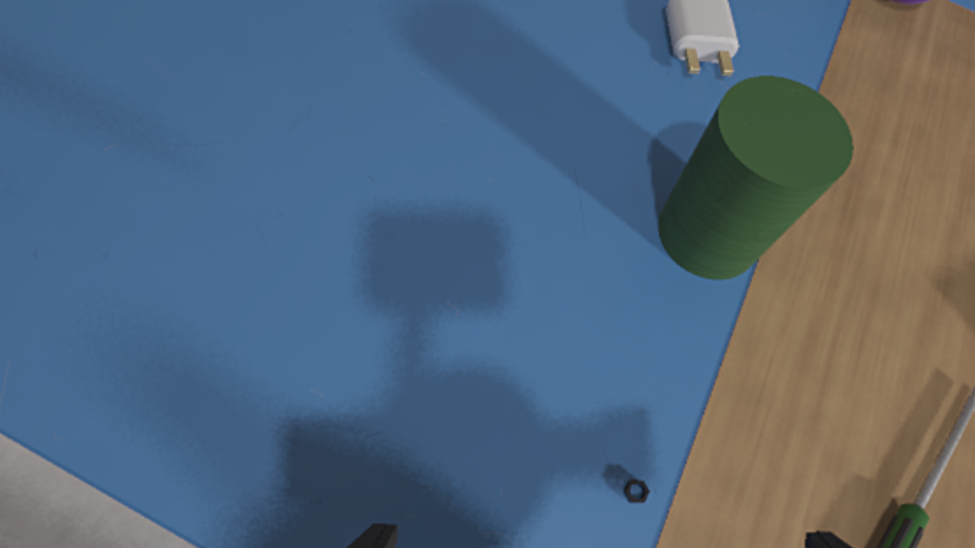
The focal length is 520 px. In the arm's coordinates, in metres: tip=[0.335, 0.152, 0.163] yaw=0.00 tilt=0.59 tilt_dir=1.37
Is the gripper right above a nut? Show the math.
Nut: pixel (643, 490)
Where the gripper would land: (547, 535)
Error right in the picture ≈ 0.042 m
Error up in the picture ≈ 0.019 m
Picture right, in the arm's axes = (cos(yaw), sin(yaw)) = (cos(0.00), sin(0.00)) = (1.000, 0.000)
Picture up, in the arm's axes = (-sin(yaw), cos(yaw)) = (0.000, 1.000)
Move = error right · picture right + error up · picture up = 0.042 · (1.000, 0.000) + 0.019 · (0.000, 1.000) = (0.042, 0.019) m
New position = tip + move = (0.335, 0.152) + (0.042, 0.019) = (0.377, 0.171) m
Length of the move = √(0.042² + 0.019²) = 0.046 m
Lined up (within 0.02 m)? 0.046 ≥ 0.02, so no
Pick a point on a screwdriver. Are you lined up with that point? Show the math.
Screwdriver: pixel (912, 513)
Where the gripper would land: (547, 535)
Error right in the picture ≈ 0.162 m
Error up in the picture ≈ 0.012 m
Picture right, in the arm's axes = (cos(yaw), sin(yaw)) = (cos(0.00), sin(0.00)) = (1.000, 0.000)
Picture up, in the arm's axes = (-sin(yaw), cos(yaw)) = (0.000, 1.000)
Move = error right · picture right + error up · picture up = 0.162 · (1.000, 0.000) + 0.012 · (0.000, 1.000) = (0.162, 0.012) m
New position = tip + move = (0.335, 0.152) + (0.162, 0.012) = (0.497, 0.164) m
Length of the move = √(0.162² + 0.012²) = 0.162 m
Lined up (within 0.02 m)? 0.162 ≥ 0.02, so no
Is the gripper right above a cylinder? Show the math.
Cylinder: pixel (752, 174)
Where the gripper would land: (547, 535)
Error right in the picture ≈ 0.069 m
Error up in the picture ≈ 0.134 m
Picture right, in the arm's axes = (cos(yaw), sin(yaw)) = (cos(0.00), sin(0.00)) = (1.000, 0.000)
Picture up, in the arm's axes = (-sin(yaw), cos(yaw)) = (0.000, 1.000)
Move = error right · picture right + error up · picture up = 0.069 · (1.000, 0.000) + 0.134 · (0.000, 1.000) = (0.069, 0.134) m
New position = tip + move = (0.335, 0.152) + (0.069, 0.134) = (0.404, 0.286) m
Length of the move = √(0.069² + 0.134²) = 0.151 m
Lined up (within 0.02 m)? 0.151 ≥ 0.02, so no
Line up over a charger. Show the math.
Charger: pixel (701, 30)
Where the gripper would land: (547, 535)
Error right in the picture ≈ 0.087 m
Error up in the picture ≈ 0.292 m
Picture right, in the arm's axes = (cos(yaw), sin(yaw)) = (cos(0.00), sin(0.00)) = (1.000, 0.000)
Picture up, in the arm's axes = (-sin(yaw), cos(yaw)) = (0.000, 1.000)
Move = error right · picture right + error up · picture up = 0.087 · (1.000, 0.000) + 0.292 · (0.000, 1.000) = (0.087, 0.292) m
New position = tip + move = (0.335, 0.152) + (0.087, 0.292) = (0.422, 0.444) m
Length of the move = √(0.087² + 0.292²) = 0.305 m
Lined up to begin with (within 0.02 m)? 0.305 ≥ 0.02, so no
